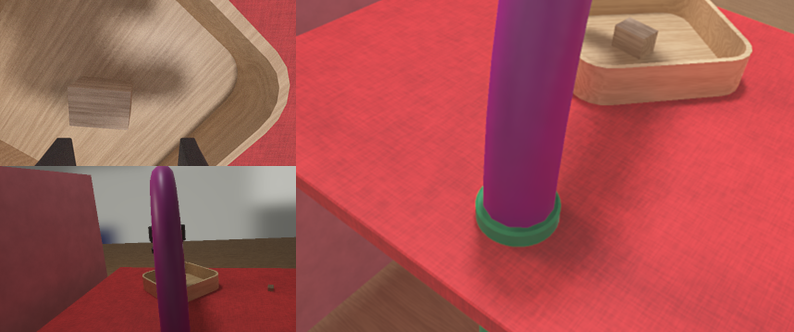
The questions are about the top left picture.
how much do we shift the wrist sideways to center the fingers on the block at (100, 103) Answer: Estimate: 2.9 centimetres to the left.
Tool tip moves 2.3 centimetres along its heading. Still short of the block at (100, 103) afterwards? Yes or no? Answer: yes
